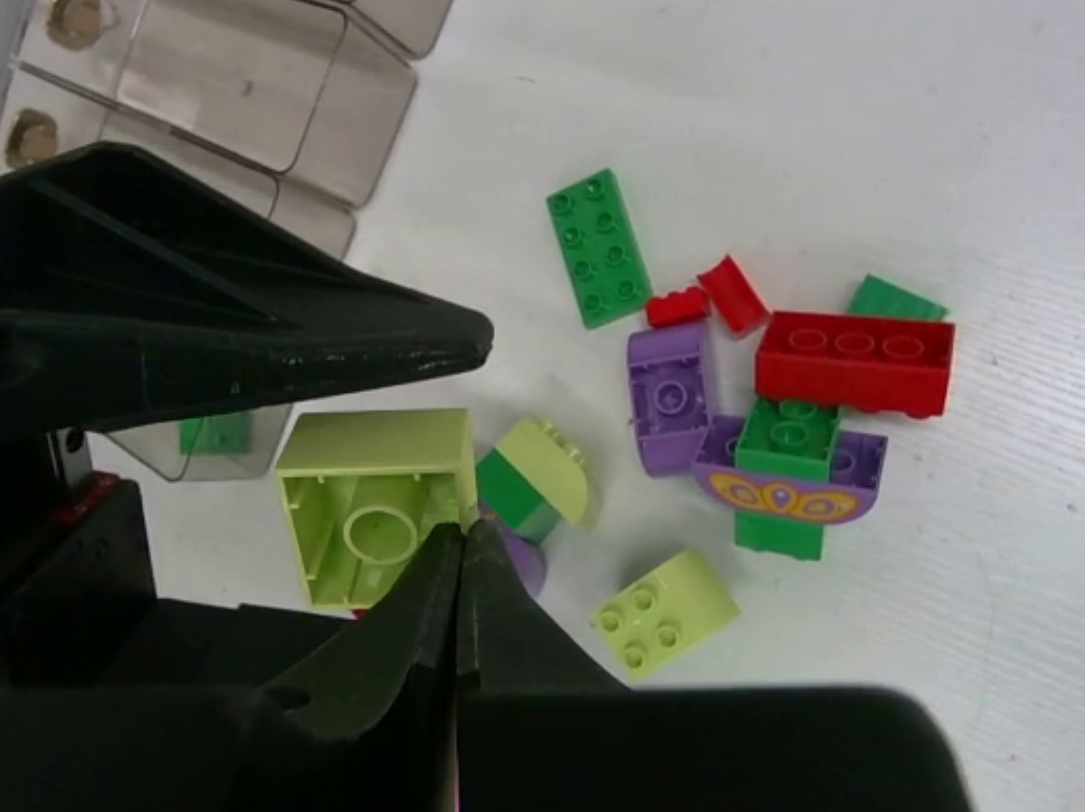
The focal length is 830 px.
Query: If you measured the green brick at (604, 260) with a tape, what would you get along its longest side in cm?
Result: ~6.3 centimeters
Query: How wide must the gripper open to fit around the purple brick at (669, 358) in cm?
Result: ~3.1 centimeters
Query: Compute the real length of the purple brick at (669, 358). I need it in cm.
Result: ~5.8 centimeters
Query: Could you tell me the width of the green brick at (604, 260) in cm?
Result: ~3.2 centimeters
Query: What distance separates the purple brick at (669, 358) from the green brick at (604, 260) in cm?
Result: ~5.7 centimeters
